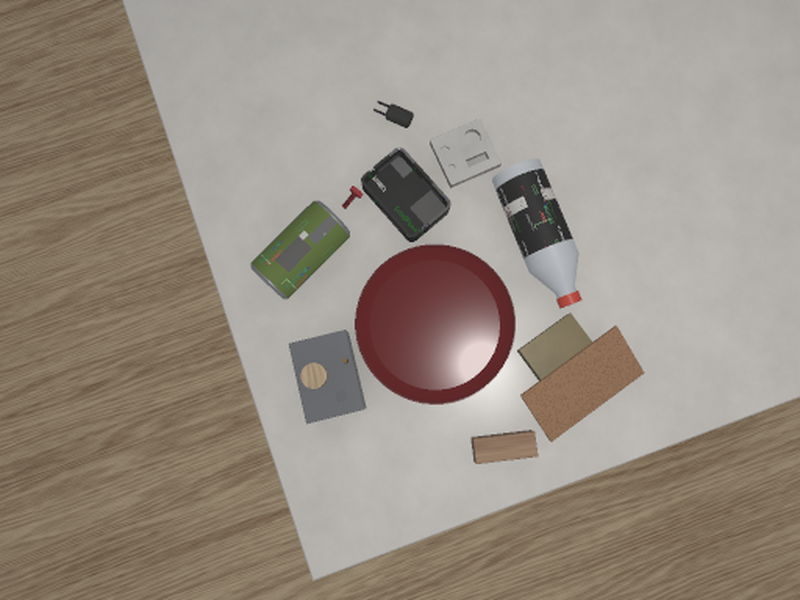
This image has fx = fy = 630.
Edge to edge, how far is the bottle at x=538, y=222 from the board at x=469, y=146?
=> about 2.0 cm
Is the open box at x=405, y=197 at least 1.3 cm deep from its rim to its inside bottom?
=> yep
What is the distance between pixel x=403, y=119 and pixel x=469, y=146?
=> about 9.6 cm
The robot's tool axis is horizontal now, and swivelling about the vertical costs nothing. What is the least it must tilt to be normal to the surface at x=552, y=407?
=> about 71°
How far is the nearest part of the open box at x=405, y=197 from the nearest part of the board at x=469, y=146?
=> about 1.9 cm
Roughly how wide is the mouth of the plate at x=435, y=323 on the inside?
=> about 20.6 cm
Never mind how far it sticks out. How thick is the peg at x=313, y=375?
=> about 3.1 cm
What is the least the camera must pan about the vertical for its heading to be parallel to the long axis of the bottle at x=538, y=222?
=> about 20°
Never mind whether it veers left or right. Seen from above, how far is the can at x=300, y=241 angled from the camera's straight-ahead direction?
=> about 44°
